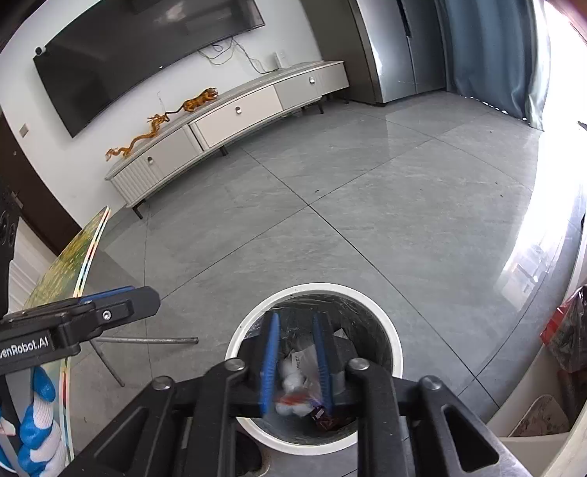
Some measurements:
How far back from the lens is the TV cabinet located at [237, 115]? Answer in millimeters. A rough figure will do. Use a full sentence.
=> Relative to the camera, the TV cabinet located at [237, 115] sits at a depth of 1379 mm.
